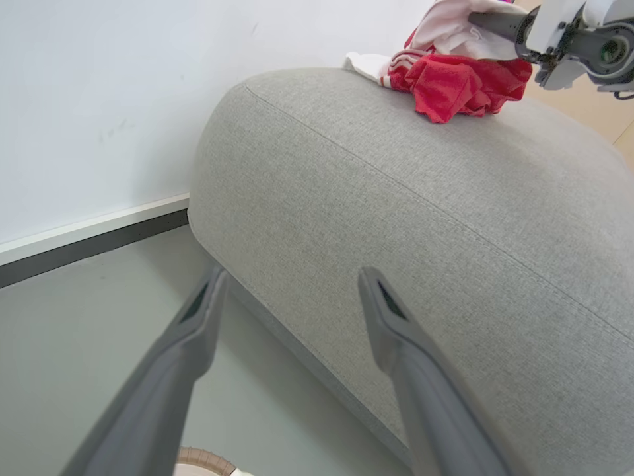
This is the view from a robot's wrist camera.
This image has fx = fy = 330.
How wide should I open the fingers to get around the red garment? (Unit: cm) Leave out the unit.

5.7

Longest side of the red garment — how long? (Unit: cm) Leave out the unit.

14.7

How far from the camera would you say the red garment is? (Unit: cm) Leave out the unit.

33.2

